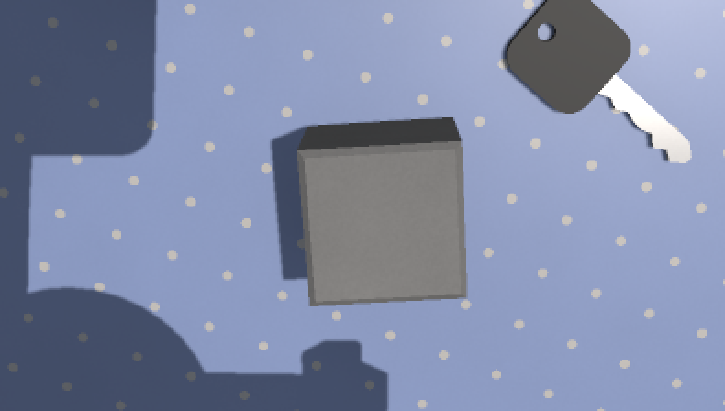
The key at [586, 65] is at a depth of 24.9cm.
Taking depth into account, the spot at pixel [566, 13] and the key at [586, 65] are 1.2cm apart.
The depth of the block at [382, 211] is 22.7cm.
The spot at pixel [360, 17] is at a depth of 25.1cm.
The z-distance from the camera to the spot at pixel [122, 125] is 25.8cm.
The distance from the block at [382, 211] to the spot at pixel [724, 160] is 8.5cm.
